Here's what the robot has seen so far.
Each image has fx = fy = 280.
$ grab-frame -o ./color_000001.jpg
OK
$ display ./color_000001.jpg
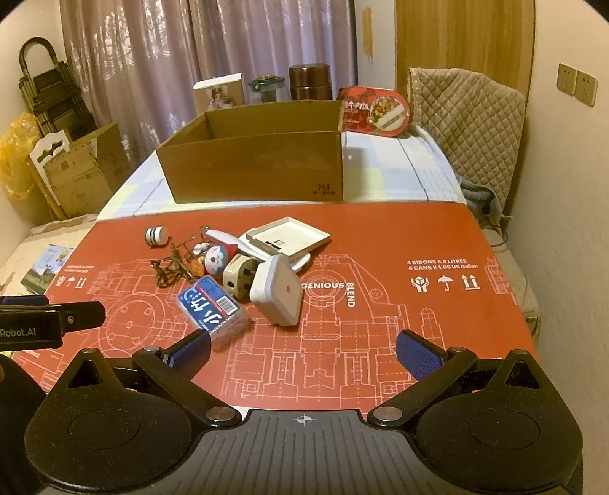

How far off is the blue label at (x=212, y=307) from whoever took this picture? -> 30.7 centimetres
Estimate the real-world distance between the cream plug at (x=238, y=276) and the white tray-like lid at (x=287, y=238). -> 11.1 centimetres
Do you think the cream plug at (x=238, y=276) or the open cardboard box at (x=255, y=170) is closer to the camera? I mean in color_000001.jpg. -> The cream plug
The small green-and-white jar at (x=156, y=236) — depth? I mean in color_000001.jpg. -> 42.7 centimetres
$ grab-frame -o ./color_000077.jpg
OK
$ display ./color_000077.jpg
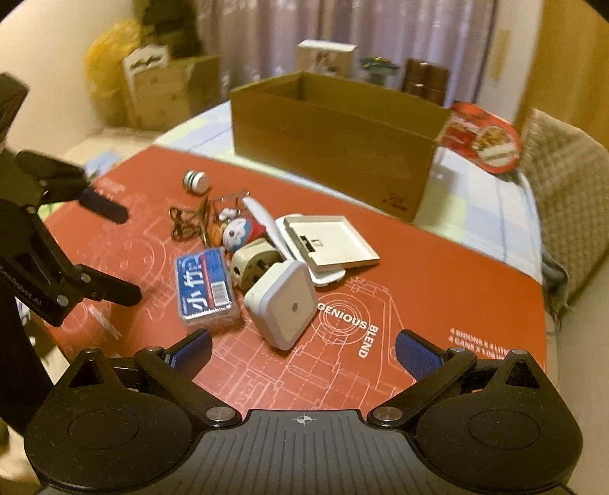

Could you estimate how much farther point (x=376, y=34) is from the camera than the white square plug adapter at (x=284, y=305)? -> 87.9 centimetres
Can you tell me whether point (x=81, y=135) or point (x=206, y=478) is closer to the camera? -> Point (x=206, y=478)
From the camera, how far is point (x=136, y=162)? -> 48.5 centimetres
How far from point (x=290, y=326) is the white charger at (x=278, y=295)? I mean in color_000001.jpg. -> 5.0 centimetres
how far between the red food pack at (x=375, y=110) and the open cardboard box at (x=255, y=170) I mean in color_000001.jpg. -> 40.8 centimetres
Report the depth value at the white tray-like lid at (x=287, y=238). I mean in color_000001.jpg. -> 40.7 centimetres
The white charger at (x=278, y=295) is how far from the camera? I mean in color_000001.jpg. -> 29.0 centimetres
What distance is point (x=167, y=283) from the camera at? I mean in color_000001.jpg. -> 38.3 centimetres
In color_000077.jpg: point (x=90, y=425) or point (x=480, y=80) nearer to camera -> Point (x=90, y=425)
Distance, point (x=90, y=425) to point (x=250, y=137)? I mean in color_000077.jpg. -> 47.0 centimetres
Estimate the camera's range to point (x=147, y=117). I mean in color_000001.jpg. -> 149.3 centimetres
